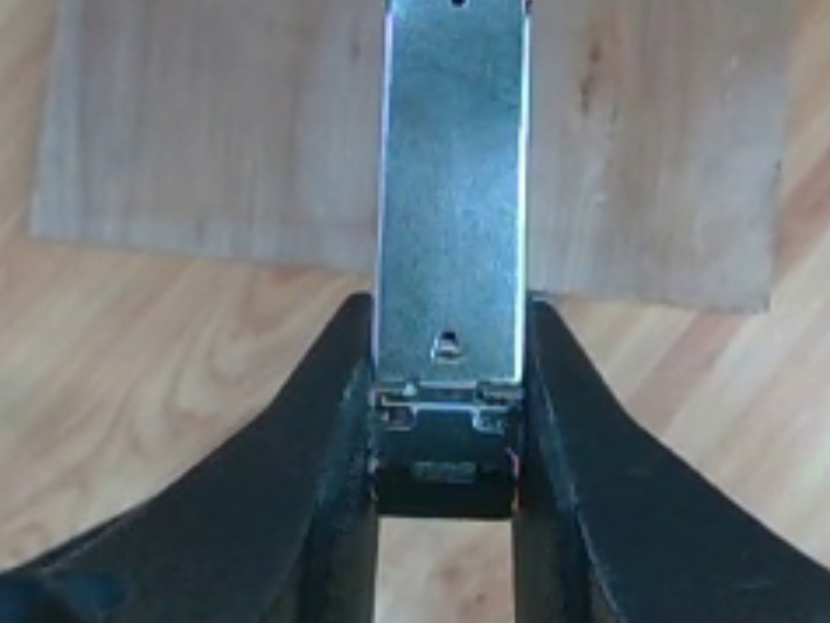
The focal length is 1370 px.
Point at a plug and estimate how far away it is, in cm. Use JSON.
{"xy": [457, 131], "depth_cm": 13.0}
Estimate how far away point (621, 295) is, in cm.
40.2
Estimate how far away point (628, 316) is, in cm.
41.4
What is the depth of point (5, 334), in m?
0.42
